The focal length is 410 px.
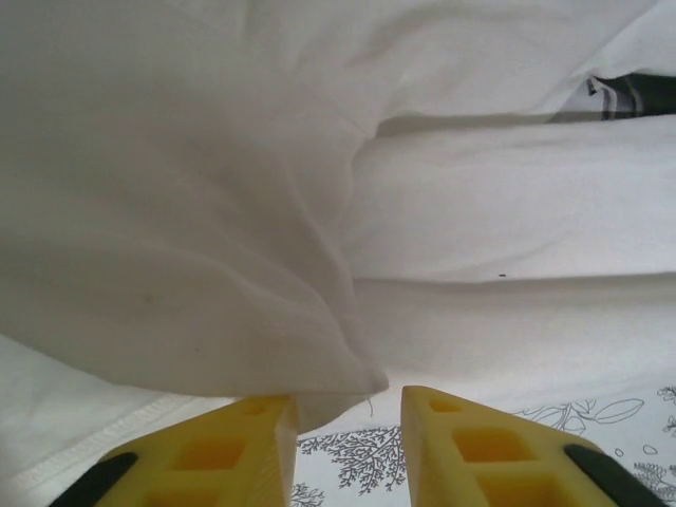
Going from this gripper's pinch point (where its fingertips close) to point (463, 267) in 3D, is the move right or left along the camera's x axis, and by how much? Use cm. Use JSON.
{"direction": "right", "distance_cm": 3.9}

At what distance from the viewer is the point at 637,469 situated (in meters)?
0.162

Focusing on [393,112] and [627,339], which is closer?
[393,112]

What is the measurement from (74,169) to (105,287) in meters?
0.035

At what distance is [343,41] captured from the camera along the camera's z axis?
11.8 centimetres

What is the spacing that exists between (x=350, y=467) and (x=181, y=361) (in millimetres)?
73

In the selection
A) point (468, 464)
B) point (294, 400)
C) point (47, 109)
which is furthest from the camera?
point (47, 109)

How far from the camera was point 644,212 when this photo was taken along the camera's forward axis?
14.3cm

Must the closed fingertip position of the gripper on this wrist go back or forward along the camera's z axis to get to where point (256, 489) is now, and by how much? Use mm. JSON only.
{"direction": "back", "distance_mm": 37}

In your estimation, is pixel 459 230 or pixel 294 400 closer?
pixel 294 400

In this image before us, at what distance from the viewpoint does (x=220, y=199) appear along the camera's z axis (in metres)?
0.124

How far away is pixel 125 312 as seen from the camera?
0.397 ft

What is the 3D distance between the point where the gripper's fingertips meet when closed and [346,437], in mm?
61

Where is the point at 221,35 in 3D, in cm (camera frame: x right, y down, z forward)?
(-3.3, -6.0, 11.2)

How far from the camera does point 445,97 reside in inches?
5.06

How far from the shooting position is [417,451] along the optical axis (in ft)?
0.247

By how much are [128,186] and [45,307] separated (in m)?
0.042

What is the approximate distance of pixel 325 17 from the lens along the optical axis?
0.116 meters

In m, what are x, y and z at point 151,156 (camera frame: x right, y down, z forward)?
(-0.056, -0.028, 0.120)

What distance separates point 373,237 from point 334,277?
0.060 feet

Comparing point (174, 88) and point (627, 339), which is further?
point (627, 339)

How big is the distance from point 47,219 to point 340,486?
130mm

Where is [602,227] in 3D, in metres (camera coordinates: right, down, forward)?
(0.091, -0.009, 0.142)

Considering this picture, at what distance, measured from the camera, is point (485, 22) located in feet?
0.414

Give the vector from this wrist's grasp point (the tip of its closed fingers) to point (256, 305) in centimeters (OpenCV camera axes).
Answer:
(-2.6, -2.0, 2.3)

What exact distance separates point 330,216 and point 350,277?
2.1 centimetres

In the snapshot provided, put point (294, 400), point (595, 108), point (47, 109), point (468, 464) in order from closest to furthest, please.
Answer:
point (468, 464), point (294, 400), point (47, 109), point (595, 108)
